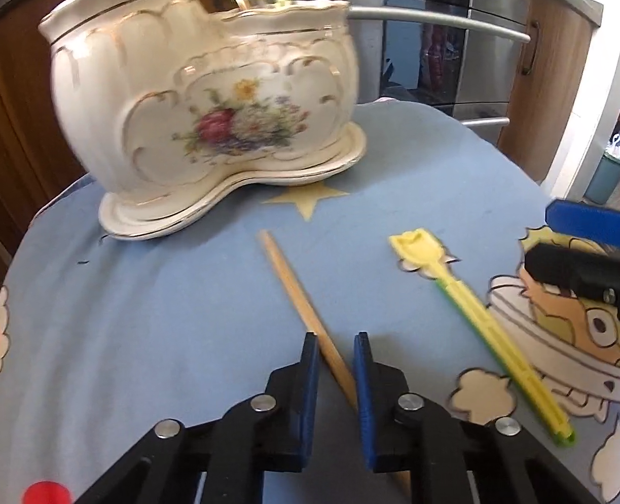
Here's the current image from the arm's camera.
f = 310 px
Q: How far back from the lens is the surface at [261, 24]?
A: around 0.116 metres
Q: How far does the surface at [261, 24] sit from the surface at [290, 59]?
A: around 0.023 metres
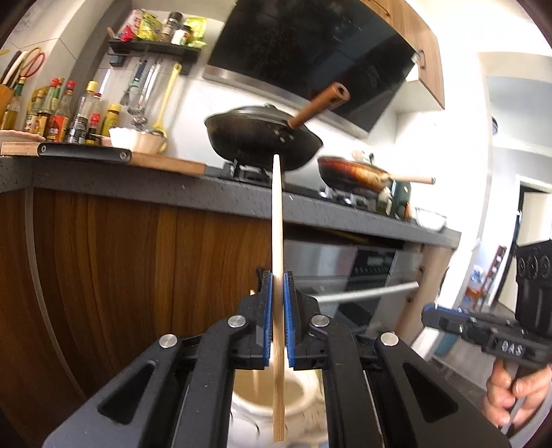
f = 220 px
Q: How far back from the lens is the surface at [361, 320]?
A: around 0.593 metres
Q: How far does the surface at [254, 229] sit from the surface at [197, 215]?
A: around 0.098 metres
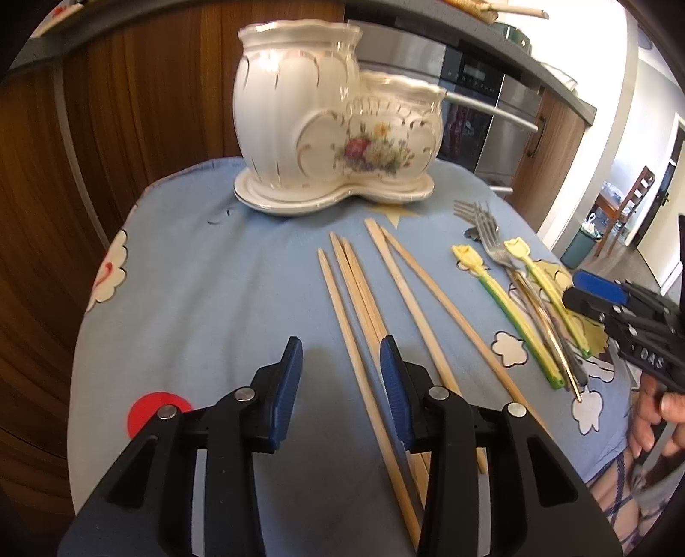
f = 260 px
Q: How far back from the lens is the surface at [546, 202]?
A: around 0.813 metres
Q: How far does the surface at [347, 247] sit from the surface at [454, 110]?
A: around 0.482 metres
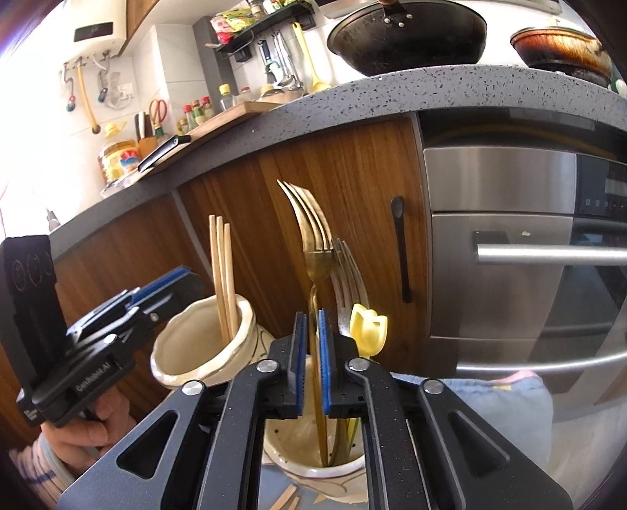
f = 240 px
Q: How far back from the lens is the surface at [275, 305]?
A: around 0.493 metres
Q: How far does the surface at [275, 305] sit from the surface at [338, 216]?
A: around 0.259 metres
